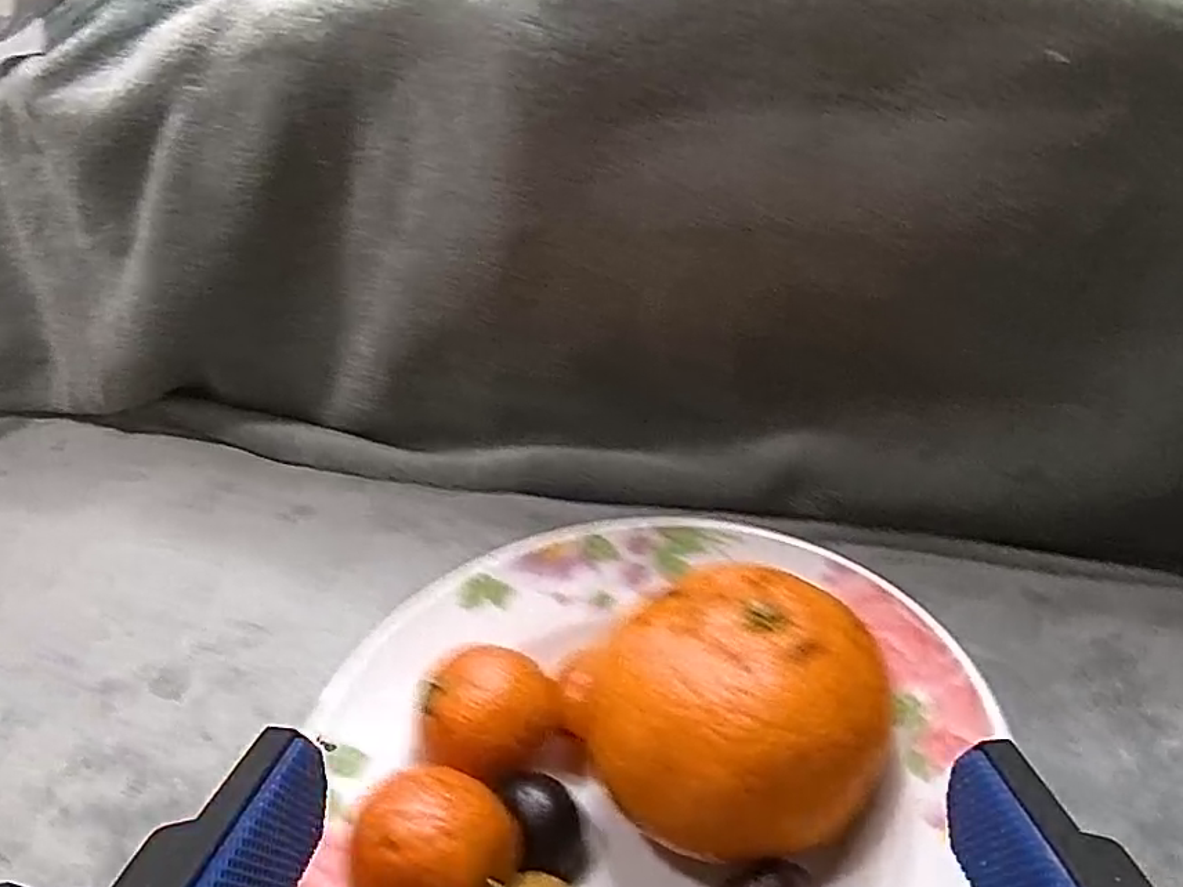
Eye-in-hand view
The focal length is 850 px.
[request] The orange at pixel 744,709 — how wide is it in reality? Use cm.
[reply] approximately 6.7 cm
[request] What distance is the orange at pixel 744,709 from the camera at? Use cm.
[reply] approximately 17.1 cm
